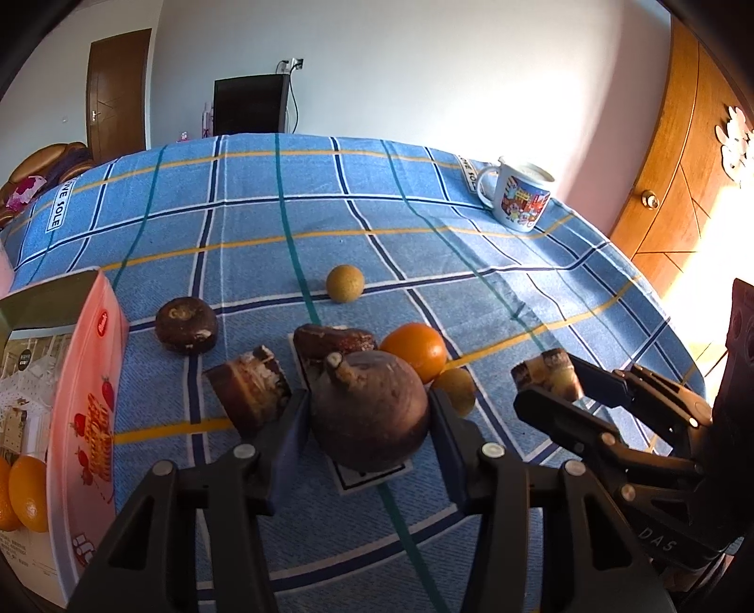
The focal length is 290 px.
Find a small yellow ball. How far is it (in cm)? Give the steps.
Location: (344, 284)
Edge pixels: (325, 283), (364, 283)
Apparent span = 364 − 325 = 39 px
Physical span ≈ 2.6 cm
Depth = focal length × physical span ÷ apparent span = 290 × 2.6 ÷ 39 = 19.3 cm
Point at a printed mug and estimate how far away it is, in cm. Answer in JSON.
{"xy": [519, 201], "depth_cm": 34.8}
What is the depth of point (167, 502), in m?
0.049
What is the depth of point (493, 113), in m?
0.823
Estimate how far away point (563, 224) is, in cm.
37.5
